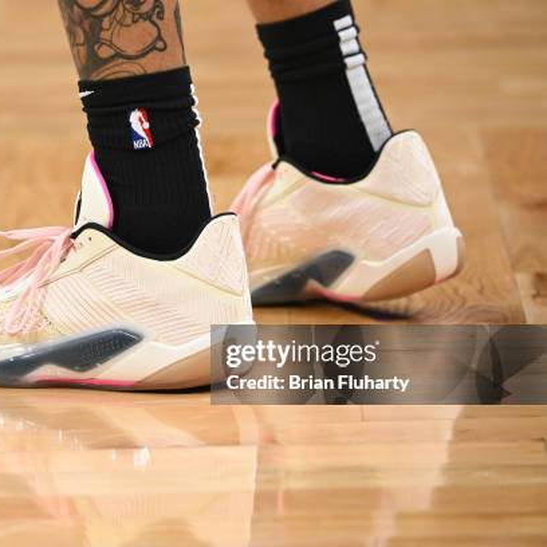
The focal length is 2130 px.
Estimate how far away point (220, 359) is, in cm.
182.6
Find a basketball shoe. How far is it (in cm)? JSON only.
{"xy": [83, 307], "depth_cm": 184.6}
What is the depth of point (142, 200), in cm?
182.8
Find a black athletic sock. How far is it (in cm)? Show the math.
Location: (149, 157)
Edge pixels: (132, 78), (172, 252)
Size in the image = √((172 − 132)² + (252 − 78)²) = 179 px
Actual size ≈ 15.3 cm
Depth = focal length × actual size / size in the image = 2130 × 15.3 / 179 = 182.1 cm
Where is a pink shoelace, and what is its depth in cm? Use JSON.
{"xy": [18, 272], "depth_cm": 190.8}
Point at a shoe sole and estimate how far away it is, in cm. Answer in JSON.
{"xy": [65, 362], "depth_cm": 185.3}
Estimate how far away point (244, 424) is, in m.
1.77
